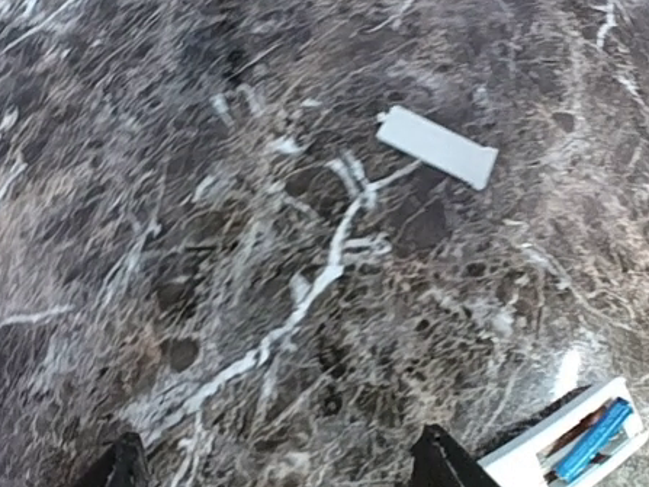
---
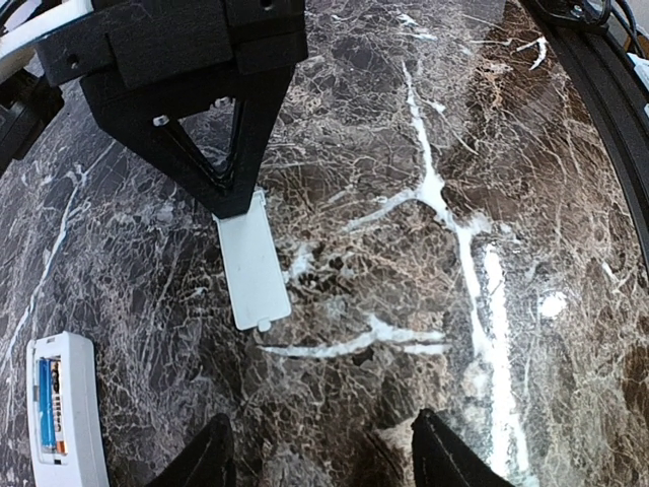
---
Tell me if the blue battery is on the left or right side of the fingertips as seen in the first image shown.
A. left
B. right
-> B
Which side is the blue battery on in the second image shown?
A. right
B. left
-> B
